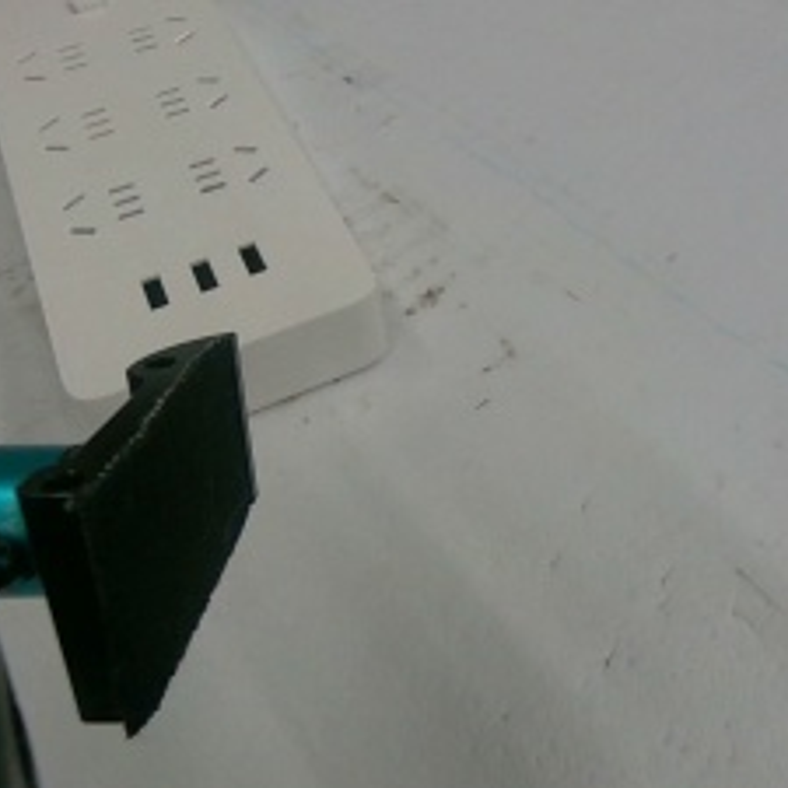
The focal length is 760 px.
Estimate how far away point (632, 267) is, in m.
0.25
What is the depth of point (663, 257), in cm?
25.7
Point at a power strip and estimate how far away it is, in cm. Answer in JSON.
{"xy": [187, 236], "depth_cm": 22.0}
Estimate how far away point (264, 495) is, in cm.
20.8
